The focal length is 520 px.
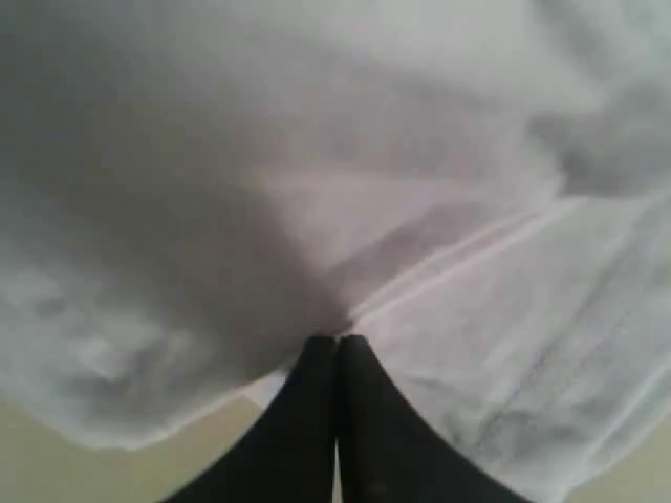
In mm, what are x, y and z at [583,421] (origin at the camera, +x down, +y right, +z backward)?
(48, 64, -133)

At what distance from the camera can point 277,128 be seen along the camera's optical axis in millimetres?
109

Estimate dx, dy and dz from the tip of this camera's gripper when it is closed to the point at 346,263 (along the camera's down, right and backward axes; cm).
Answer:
(-2.7, 0.1, 0.0)

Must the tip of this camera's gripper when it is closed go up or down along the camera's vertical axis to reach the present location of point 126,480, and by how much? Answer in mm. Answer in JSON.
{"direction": "down", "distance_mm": 35}

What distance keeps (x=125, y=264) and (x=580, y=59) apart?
0.109m

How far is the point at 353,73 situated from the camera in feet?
0.356

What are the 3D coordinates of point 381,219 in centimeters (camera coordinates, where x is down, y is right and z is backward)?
(-0.3, 1.1, -11.9)

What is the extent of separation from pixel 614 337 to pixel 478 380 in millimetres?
35

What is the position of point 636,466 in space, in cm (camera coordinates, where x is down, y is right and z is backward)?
(6.1, 7.8, -13.5)

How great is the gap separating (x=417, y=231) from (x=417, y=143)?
2.1cm

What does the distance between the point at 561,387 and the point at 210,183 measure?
0.101 m

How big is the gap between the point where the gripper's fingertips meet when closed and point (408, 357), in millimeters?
20

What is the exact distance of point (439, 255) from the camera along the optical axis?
0.412 feet

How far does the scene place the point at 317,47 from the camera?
10.5 centimetres

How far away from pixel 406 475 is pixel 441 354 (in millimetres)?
68

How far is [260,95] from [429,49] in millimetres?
37

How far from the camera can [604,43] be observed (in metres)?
0.112

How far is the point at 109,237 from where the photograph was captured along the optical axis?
0.112 metres

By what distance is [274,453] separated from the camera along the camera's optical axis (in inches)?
2.83

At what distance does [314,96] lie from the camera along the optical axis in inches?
4.26

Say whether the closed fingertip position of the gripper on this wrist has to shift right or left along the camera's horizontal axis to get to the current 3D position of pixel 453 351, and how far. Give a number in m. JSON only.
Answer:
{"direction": "right", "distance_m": 0.029}

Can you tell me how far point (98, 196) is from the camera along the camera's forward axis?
0.108 metres
